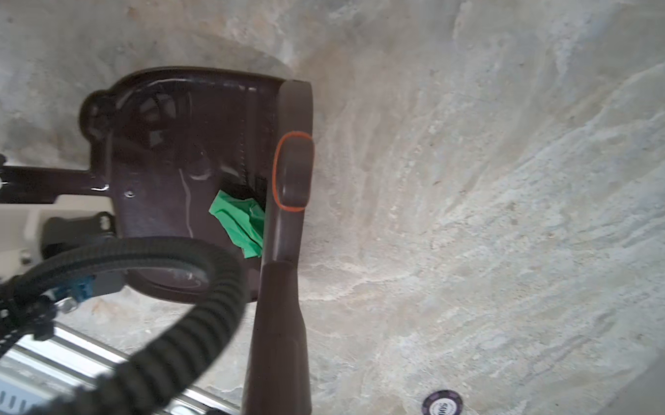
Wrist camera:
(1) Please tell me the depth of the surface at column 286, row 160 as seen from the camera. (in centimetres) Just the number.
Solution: 13.7
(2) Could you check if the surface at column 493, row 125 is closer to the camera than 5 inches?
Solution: no
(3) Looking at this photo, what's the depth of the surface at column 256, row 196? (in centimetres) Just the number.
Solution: 23.9
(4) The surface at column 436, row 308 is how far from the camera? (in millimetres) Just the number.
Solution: 319
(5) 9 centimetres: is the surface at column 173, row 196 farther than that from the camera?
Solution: yes
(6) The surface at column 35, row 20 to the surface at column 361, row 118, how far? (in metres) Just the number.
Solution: 0.240
